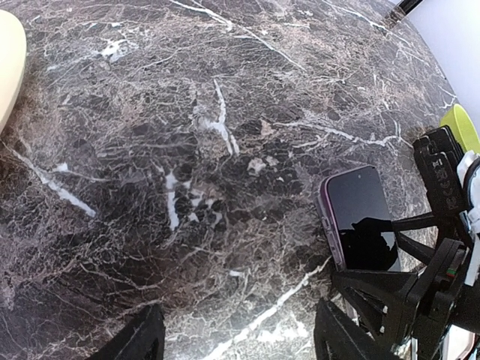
* **gripper tip distance to the phone at (350,202):** 15.4 cm.
